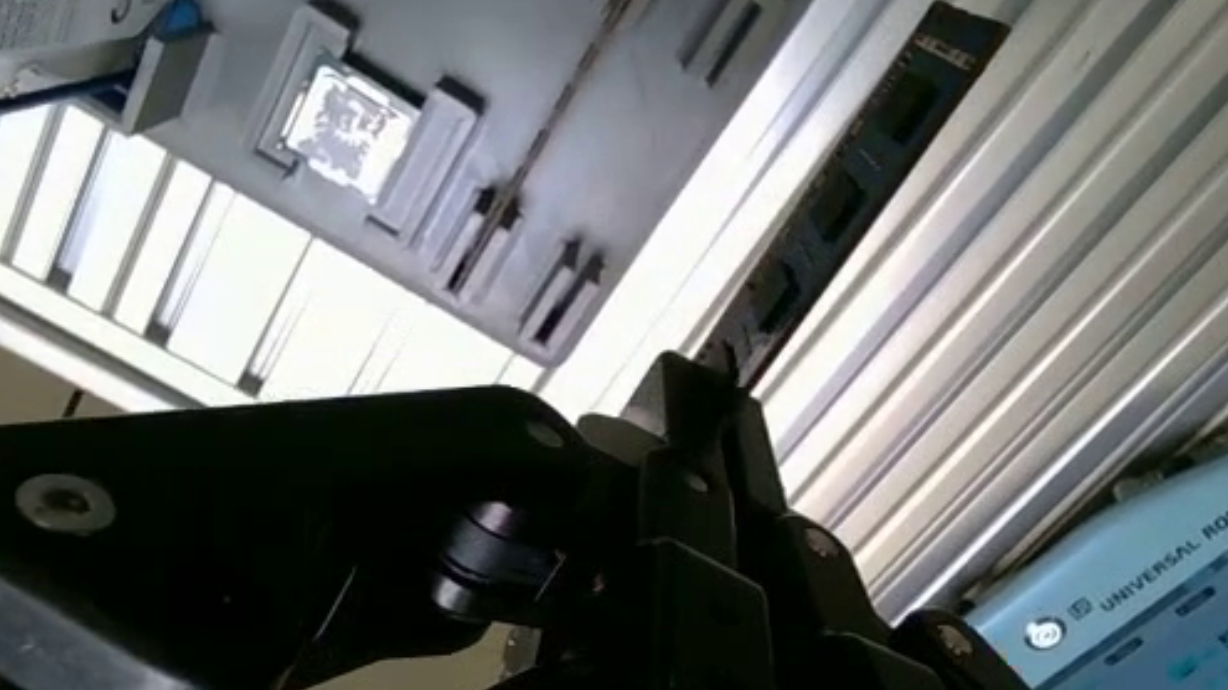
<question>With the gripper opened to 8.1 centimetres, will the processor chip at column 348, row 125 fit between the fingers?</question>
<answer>Yes.</answer>
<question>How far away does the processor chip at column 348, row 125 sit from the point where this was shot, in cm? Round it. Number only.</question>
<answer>33</answer>
